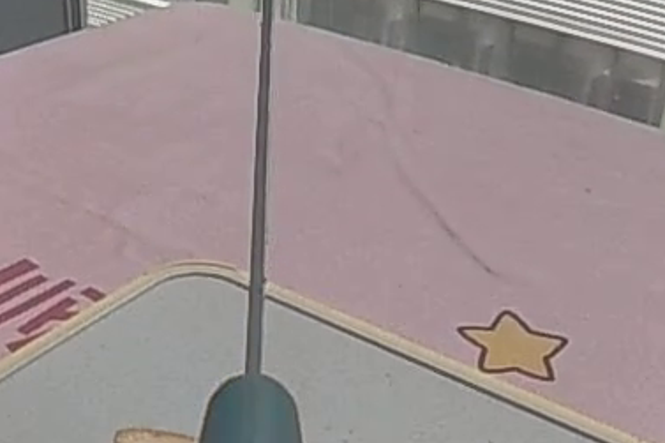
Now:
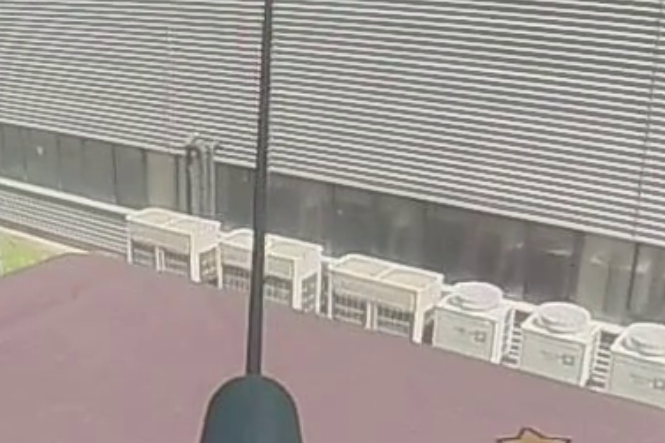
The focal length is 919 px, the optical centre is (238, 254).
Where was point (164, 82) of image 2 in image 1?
out of view
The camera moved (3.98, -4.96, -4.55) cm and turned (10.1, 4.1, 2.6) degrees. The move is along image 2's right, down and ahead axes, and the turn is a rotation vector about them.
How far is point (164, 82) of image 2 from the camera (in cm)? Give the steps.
Match in image 1: out of view, so can't triangulate
Estimated depth ≈ 121.5 cm
